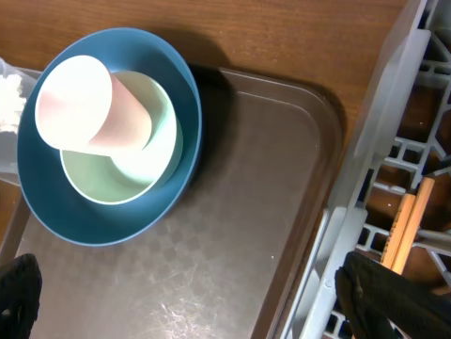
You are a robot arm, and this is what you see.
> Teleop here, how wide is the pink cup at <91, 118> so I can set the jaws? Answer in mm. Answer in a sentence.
The estimated width of the pink cup at <91, 118> is 88 mm.
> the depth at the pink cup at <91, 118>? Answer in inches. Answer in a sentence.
Along the camera's viewing axis, the pink cup at <91, 118> is 9.0 in out.
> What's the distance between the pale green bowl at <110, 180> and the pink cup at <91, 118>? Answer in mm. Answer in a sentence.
The actual distance between the pale green bowl at <110, 180> and the pink cup at <91, 118> is close to 88 mm.
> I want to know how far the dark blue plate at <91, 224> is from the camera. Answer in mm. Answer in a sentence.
In camera coordinates, the dark blue plate at <91, 224> has a depth of 294 mm.
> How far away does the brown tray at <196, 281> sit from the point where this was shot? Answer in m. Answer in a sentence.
The camera sees the brown tray at <196, 281> at a depth of 0.273 m.
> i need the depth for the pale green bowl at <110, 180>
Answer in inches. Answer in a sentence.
The pale green bowl at <110, 180> lies at roughly 11.8 in from the camera.
